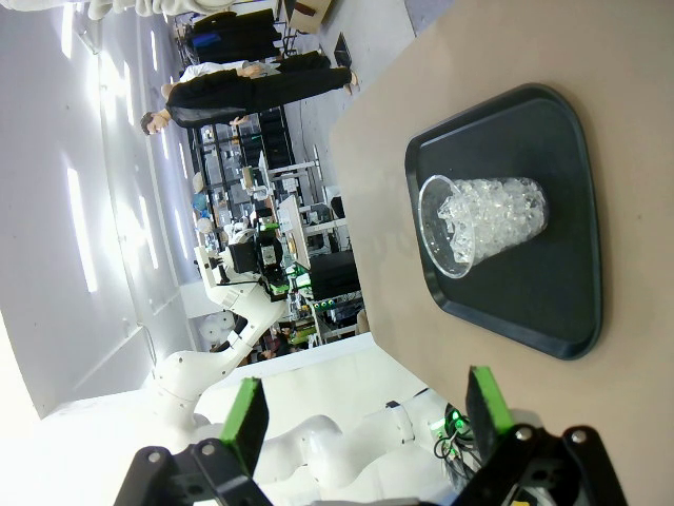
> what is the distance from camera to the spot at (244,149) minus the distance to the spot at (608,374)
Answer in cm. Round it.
488cm
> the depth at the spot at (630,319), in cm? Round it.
26cm
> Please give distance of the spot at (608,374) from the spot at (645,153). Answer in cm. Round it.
22cm
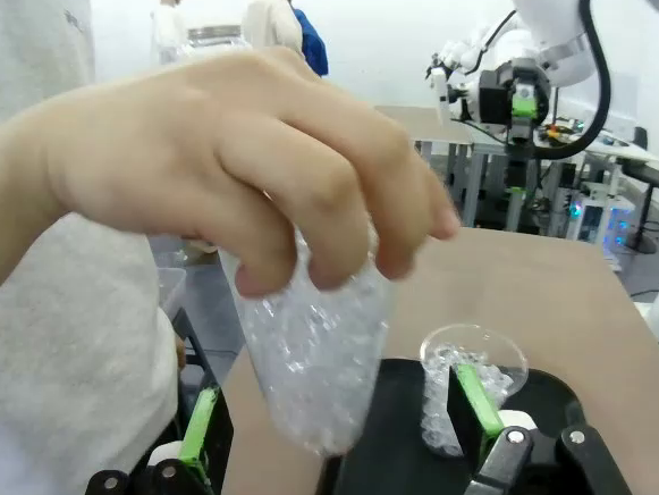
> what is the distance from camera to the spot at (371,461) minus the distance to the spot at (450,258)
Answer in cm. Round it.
-34cm
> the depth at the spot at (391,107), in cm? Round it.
290cm
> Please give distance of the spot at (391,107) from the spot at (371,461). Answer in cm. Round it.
288cm
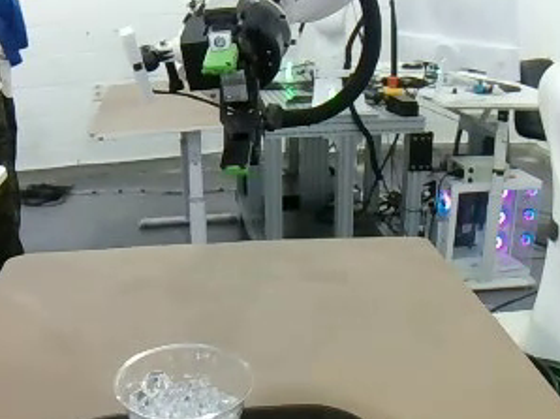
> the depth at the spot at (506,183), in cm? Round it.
281cm
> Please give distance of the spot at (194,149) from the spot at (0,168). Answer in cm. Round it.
129cm
